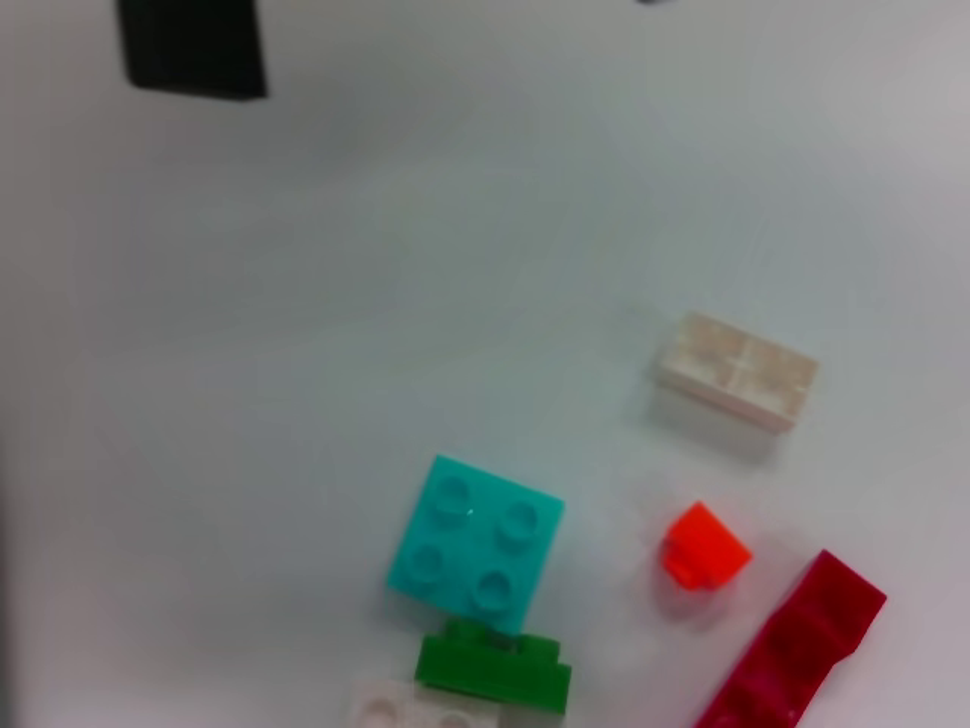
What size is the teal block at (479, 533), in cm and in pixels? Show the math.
Actual span ~ 3.0 cm
Edge pixels: (450, 613), (500, 478)
Span in pixels = sqrt((500 - 450)**2 + (613 - 478)**2) = 144 px
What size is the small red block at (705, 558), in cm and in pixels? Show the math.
Actual span ~ 1.5 cm
Edge pixels: (672, 525), (728, 582)
Span in pixels = sqrt((728 - 672)**2 + (582 - 525)**2) = 80 px
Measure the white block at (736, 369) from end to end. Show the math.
Actual span ~ 2.9 cm
Edge pixels: (675, 342), (803, 400)
Span in pixels = sqrt((803 - 675)**2 + (400 - 342)**2) = 141 px
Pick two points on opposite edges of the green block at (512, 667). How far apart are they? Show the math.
Actual span ~ 3.0 cm
Edge pixels: (422, 647), (568, 680)
Span in pixels = sqrt((568 - 422)**2 + (680 - 647)**2) = 150 px
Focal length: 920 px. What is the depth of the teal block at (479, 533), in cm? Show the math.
Distance = focal length * actual span / span in pixels = 920 * 3.0 / 144 = 19.2 cm
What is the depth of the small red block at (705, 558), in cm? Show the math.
Distance = focal length * actual span / span in pixels = 920 * 1.5 / 80 = 17.2 cm
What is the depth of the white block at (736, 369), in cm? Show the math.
Distance = focal length * actual span / span in pixels = 920 * 2.9 / 141 = 18.9 cm
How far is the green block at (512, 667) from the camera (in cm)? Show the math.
Distance = focal length * actual span / span in pixels = 920 * 3.0 / 150 = 18.4 cm
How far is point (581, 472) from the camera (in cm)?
21.0
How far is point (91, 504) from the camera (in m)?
0.22
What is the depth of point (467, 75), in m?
0.24
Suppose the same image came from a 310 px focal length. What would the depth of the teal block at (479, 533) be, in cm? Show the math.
Distance = focal length * actual span / span in pixels = 310 * 3.0 / 144 = 6.5 cm
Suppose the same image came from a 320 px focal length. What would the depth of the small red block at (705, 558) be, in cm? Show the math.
Distance = focal length * actual span / span in pixels = 320 * 1.5 / 80 = 6.0 cm
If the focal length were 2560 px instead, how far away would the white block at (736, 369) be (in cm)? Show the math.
Distance = focal length * actual span / span in pixels = 2560 * 2.9 / 141 = 52.7 cm
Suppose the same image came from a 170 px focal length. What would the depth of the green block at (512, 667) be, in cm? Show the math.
Distance = focal length * actual span / span in pixels = 170 * 3.0 / 150 = 3.4 cm
